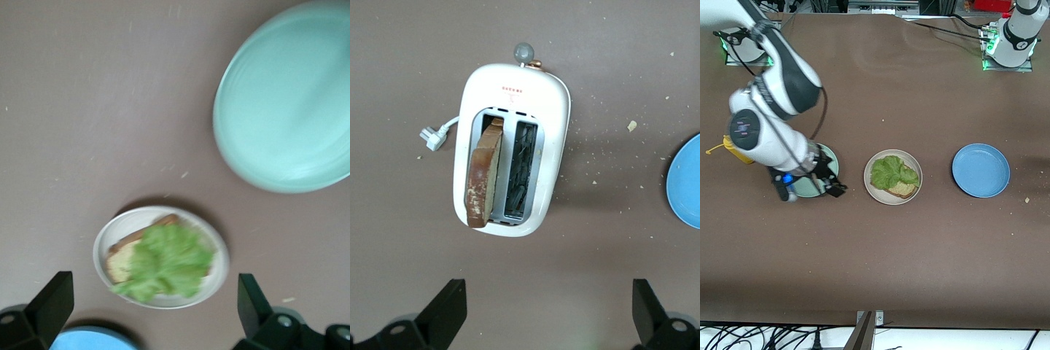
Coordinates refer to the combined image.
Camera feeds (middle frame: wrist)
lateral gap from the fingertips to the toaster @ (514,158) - Left 5.9cm.
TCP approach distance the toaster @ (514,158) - 21.0cm.
